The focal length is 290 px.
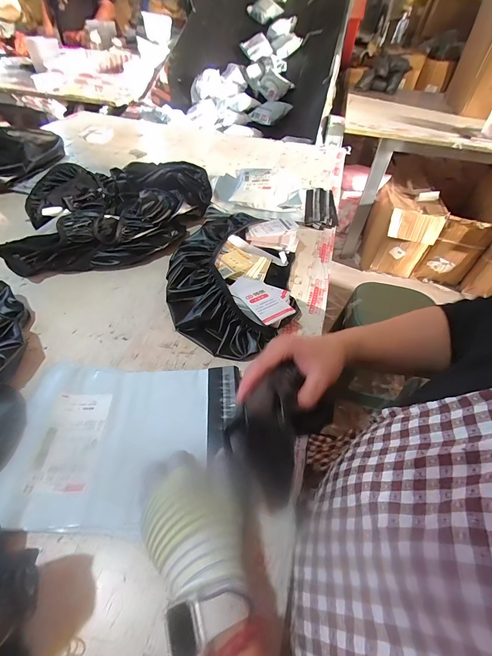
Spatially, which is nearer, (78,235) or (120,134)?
(78,235)

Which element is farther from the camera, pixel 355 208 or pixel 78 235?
pixel 355 208

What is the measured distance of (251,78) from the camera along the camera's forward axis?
174.5 cm

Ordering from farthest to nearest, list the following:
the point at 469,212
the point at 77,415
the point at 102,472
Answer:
1. the point at 469,212
2. the point at 77,415
3. the point at 102,472

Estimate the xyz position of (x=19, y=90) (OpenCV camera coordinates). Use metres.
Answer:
(-1.198, -1.255, 1.549)

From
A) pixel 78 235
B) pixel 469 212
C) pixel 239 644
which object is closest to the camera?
pixel 239 644

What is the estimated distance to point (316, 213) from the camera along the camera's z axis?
0.78 meters

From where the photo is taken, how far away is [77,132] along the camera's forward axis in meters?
1.17

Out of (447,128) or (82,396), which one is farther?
(447,128)

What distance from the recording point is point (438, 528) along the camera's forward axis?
17.8 cm

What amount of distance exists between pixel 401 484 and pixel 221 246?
534mm

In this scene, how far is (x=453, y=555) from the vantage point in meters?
0.17

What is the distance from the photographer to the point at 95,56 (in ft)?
5.63

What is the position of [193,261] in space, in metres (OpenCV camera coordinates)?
(-0.107, -0.136, 0.597)

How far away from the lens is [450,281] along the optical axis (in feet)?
6.15

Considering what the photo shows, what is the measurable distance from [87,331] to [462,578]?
0.55 meters

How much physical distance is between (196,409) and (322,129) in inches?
61.82

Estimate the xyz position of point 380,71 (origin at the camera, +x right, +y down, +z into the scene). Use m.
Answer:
(0.914, -1.751, 2.006)

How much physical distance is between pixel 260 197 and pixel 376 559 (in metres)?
0.76

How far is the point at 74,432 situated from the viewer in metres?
0.39

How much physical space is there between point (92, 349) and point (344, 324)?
2.772ft

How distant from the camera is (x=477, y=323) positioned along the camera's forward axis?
34.7 centimetres

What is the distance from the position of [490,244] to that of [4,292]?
2.17 metres
